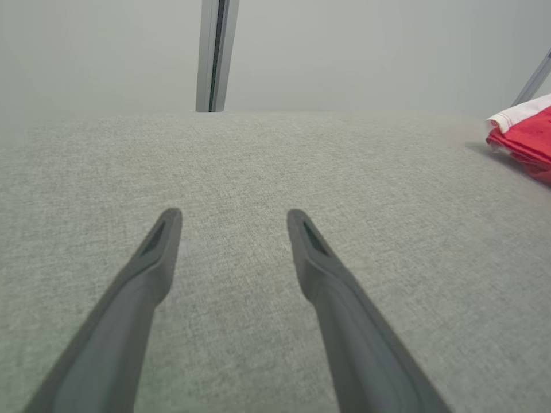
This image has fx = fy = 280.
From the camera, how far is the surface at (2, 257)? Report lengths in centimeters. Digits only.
10.2

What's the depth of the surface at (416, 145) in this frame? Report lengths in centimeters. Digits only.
30.0

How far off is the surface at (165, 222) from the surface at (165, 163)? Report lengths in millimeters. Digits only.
102

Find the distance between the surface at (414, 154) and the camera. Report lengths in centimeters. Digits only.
27.5

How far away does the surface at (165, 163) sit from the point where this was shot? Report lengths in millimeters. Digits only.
179

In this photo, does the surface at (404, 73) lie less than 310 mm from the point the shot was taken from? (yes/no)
No

